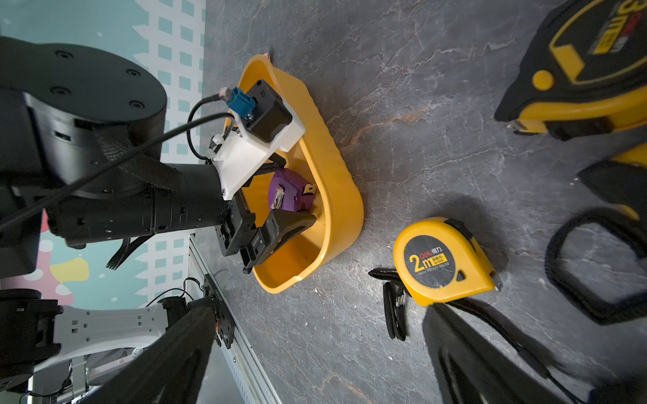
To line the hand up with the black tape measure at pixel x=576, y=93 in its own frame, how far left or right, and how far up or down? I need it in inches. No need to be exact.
4 right; 3 up
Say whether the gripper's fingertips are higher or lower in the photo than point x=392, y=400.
higher
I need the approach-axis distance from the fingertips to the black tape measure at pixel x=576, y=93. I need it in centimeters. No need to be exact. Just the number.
4
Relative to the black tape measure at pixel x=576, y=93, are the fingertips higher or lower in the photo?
lower
